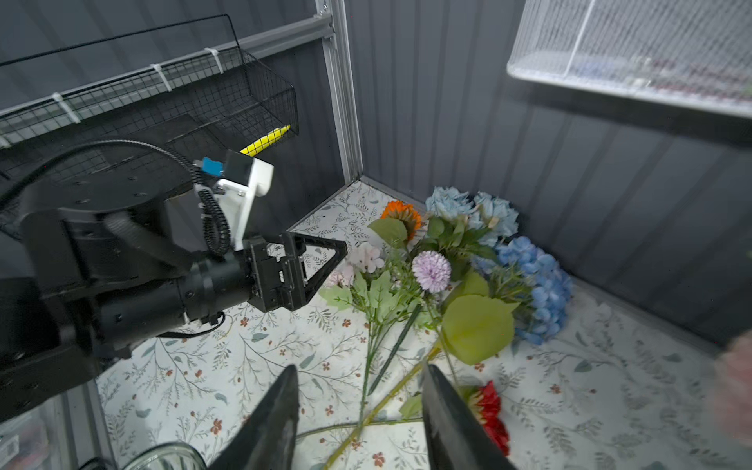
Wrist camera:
Prompt: The red daisy located at column 492, row 410: how far in front of the fingers, along the direction the hand points in centimetres?
Response: approximately 13.8 cm

Prompt: How far must the end effector move forward until its tips are level with the yellow-green stem located at column 391, row 396 in centimetres?
Response: approximately 19.1 cm

Prompt: To point directly at the red daisy located at column 492, row 410, which way does the arm need to shift in the wrist camera view, upward or downward?
Response: down

Prompt: From the wrist cam's point of view, where is the yellow-green stem located at column 391, row 396 relative to the gripper's aim, horizontally and vertically in centimetres?
Response: right 4.8 cm / down 31.0 cm

Prompt: Which way to the red daisy located at column 492, row 410 from the tool tip, left or right?
Response: right

